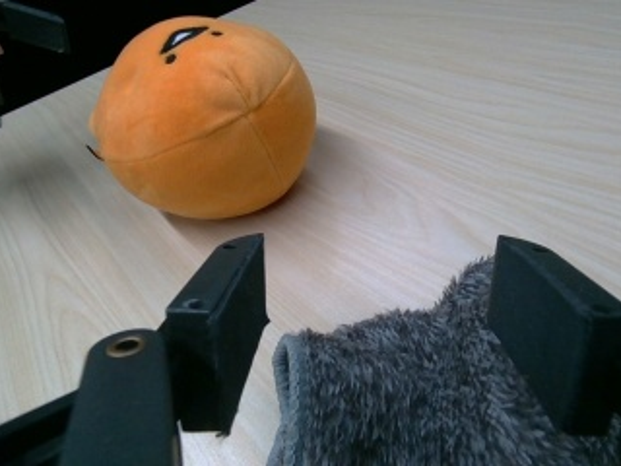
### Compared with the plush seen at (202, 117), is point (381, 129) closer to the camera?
nope

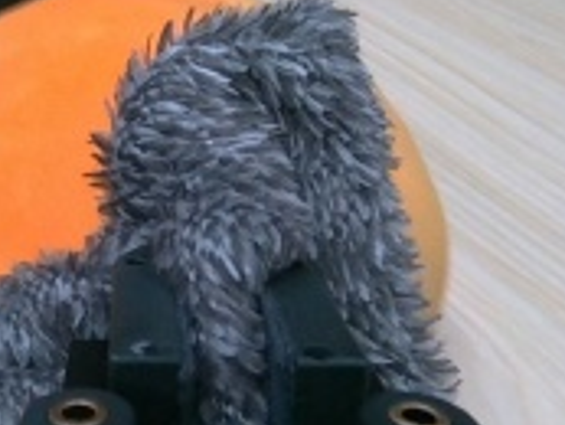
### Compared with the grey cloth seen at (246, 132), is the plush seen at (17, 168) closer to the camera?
nope

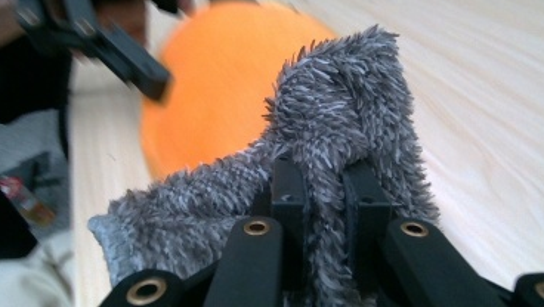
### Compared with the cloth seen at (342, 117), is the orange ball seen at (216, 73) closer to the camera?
nope

